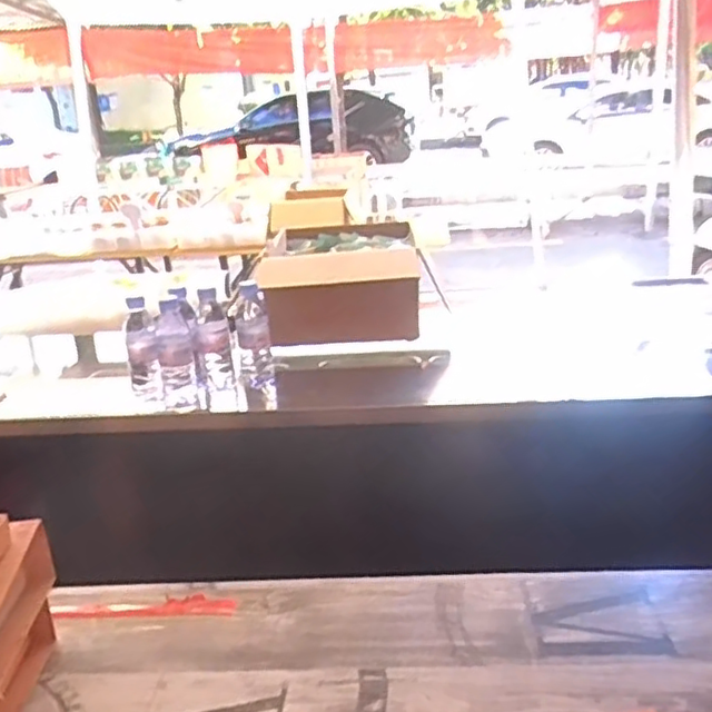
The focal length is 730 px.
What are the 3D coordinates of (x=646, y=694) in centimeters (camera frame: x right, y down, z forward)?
(27.4, 31.9, 68.6)

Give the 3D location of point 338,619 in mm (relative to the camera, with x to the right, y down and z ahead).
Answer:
(-19, 295, 816)

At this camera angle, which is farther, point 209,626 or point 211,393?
point 211,393

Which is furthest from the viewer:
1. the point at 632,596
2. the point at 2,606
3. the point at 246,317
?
the point at 246,317

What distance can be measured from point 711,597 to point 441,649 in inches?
12.15

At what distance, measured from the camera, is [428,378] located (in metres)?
1.383

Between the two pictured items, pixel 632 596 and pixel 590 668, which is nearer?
pixel 590 668

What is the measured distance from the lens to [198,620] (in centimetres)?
84.4

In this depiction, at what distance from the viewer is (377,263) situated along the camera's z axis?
55.46 inches

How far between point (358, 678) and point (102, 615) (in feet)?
1.062

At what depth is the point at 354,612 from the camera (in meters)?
0.827

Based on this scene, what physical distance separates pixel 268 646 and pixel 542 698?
287mm

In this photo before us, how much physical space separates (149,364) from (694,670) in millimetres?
899

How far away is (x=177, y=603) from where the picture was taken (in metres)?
0.873

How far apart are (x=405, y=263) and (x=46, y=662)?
884 mm

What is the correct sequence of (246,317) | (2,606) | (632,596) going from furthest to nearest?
(246,317)
(632,596)
(2,606)

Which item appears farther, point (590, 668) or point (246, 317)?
point (246, 317)

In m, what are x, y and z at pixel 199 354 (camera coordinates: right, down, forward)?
(-0.271, -0.003, 1.263)

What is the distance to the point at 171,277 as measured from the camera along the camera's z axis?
2117 millimetres

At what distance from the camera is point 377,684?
2.368 feet

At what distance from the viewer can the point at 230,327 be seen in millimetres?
1273

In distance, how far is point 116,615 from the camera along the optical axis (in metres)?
0.856

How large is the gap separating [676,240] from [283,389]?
6.179 feet
